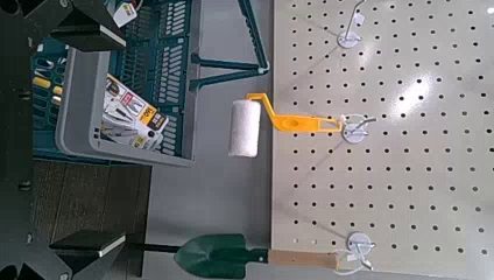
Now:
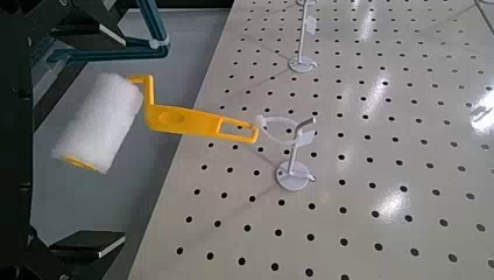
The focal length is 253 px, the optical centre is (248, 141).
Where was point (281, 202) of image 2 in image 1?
[348, 150]
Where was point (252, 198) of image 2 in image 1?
[330, 151]
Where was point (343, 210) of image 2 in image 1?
[386, 151]
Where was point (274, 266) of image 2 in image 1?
[350, 186]
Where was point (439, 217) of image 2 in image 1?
[446, 146]
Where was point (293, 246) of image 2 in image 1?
[359, 175]
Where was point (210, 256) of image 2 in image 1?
[313, 185]
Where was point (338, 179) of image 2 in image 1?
[383, 131]
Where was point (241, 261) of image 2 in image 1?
[332, 186]
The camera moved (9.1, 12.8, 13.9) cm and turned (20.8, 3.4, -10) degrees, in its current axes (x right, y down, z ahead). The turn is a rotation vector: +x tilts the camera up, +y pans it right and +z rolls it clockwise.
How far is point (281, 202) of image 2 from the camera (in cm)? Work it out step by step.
Match in image 1: (348, 150)
Lens distortion: small
Corrected for the turn = (348, 150) rotated by (-20.8, -3.4, 10) degrees = (328, 264)
Shift in y = 264 - 202 = 62 px
Pixels from centre = 264 - 141 = 123 px
Depth = (focal length * move down - pixels from centre * move ahead) / shift = (253 * 12.8 - 123 * 13.9) / 62 = (3238.4 - 1709.7) / 62 = 1528.7 / 62 = 24.7 cm
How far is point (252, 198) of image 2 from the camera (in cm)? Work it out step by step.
Match in image 1: (330, 151)
Lens distortion: small
Corrected for the turn = (330, 151) rotated by (-20.8, -3.4, 10) degrees = (309, 262)
Shift in y = 262 - 198 = 64 px
Pixels from centre = 262 - 141 = 121 px
Depth = (focal length * move down - pixels from centre * move ahead) / shift = (253 * 12.8 - 121 * 13.9) / 64 = (3238.4 - 1681.9) / 64 = 1556.5 / 64 = 24.3 cm
